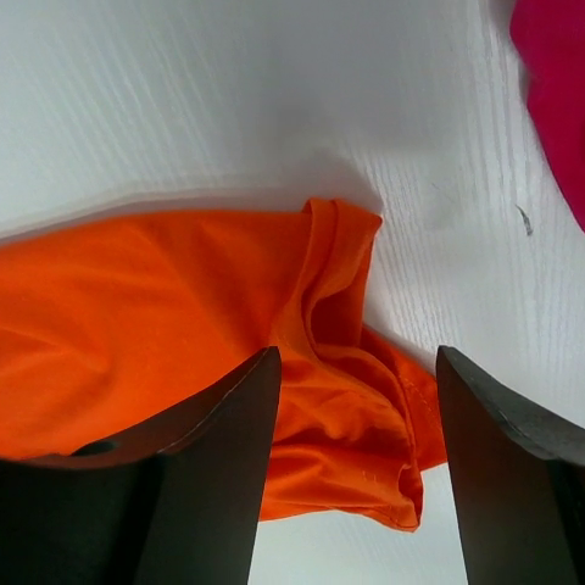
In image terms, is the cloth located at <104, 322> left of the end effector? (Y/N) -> Y
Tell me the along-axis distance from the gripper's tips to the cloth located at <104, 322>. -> 4.1 cm
